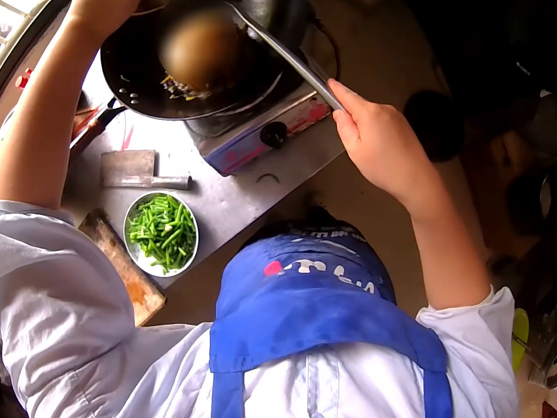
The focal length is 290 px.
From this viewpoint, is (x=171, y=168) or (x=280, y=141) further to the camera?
(x=171, y=168)

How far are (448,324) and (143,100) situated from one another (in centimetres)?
54.5

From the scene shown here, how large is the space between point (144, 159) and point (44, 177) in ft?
1.408

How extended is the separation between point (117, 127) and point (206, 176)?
11.15 inches

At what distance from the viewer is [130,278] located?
61.9cm

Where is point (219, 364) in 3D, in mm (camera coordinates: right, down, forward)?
(-46, 127, 203)

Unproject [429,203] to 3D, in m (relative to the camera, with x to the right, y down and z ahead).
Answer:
(0.147, -0.005, 0.248)

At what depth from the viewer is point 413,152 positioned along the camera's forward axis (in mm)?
248

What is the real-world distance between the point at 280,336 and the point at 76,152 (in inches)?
16.34

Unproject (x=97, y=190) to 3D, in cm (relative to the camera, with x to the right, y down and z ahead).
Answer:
(-47.4, -4.9, 63.6)

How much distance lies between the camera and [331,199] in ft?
4.262

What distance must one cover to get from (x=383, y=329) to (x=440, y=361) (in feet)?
0.221

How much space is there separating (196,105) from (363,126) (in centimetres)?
30.4

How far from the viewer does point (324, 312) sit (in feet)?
0.774

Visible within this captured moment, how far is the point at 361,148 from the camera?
10.70 inches

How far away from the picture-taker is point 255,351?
208mm

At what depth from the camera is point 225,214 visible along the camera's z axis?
2.040ft

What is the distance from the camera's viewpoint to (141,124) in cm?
63.7

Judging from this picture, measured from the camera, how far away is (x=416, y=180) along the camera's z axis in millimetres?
247
